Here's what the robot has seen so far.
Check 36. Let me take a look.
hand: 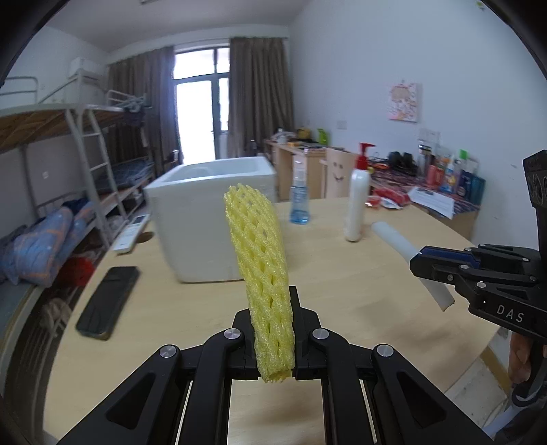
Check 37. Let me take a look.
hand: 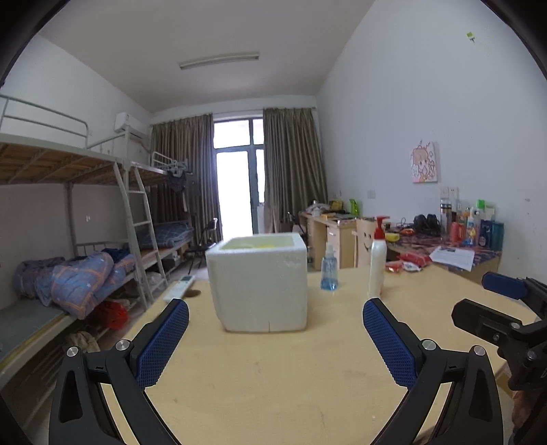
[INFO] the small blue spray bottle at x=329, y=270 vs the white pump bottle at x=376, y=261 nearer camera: white pump bottle
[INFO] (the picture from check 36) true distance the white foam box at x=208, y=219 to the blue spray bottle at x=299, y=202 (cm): 25.4
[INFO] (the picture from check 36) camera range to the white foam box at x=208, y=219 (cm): 26.4
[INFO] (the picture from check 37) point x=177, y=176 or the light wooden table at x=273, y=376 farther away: point x=177, y=176
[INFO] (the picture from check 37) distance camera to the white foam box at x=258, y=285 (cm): 35.1
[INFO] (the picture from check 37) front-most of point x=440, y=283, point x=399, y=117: point x=440, y=283
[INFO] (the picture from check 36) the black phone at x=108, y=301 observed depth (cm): 24.5
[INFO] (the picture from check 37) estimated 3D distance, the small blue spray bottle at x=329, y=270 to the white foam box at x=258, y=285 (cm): 24.9
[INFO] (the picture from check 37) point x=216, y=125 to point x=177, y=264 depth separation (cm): 62.8
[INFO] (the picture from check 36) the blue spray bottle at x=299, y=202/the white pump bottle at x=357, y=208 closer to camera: white pump bottle
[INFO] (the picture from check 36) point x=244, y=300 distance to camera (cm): 28.9
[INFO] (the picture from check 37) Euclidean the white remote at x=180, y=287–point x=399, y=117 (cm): 198.6
